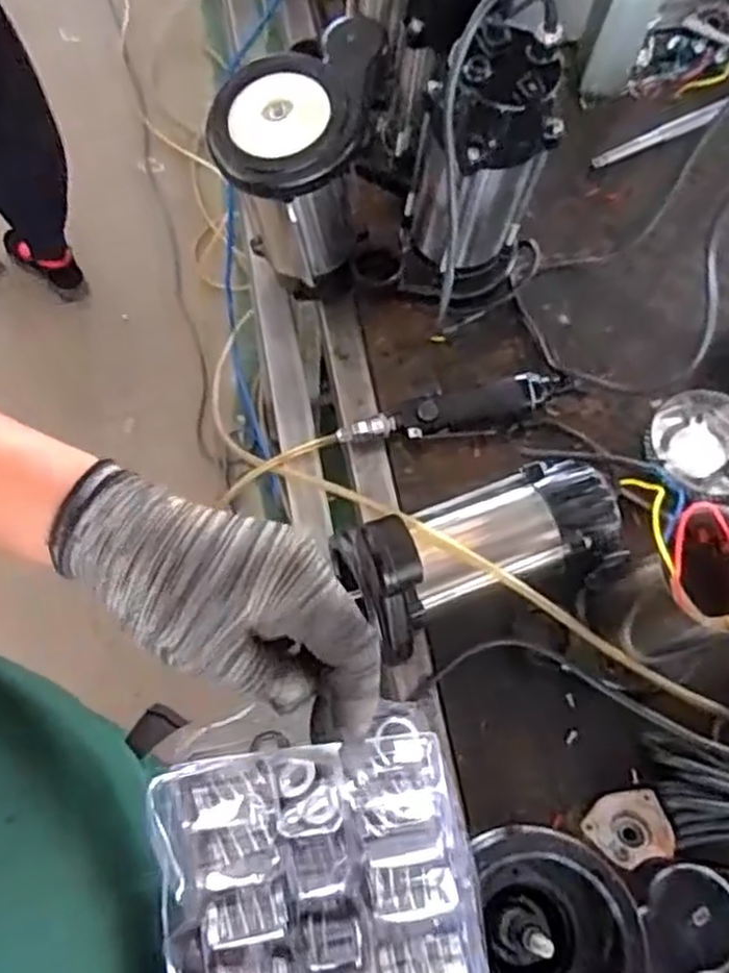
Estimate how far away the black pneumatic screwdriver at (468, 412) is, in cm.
76.9
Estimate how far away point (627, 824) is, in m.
0.617
